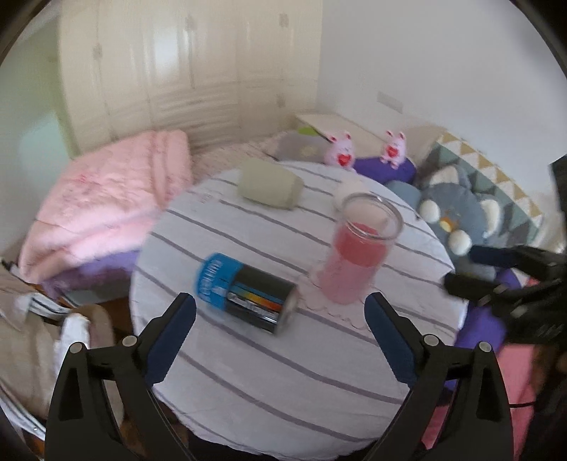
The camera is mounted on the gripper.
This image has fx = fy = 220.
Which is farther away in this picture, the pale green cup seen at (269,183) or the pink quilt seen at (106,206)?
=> The pink quilt
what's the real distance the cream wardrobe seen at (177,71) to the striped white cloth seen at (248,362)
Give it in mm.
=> About 1984 mm
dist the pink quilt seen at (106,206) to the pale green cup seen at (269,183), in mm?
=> About 704 mm
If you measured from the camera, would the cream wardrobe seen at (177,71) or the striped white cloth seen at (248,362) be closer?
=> The striped white cloth
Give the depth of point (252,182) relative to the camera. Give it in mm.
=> About 374 mm
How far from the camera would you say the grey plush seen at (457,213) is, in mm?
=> About 619 mm
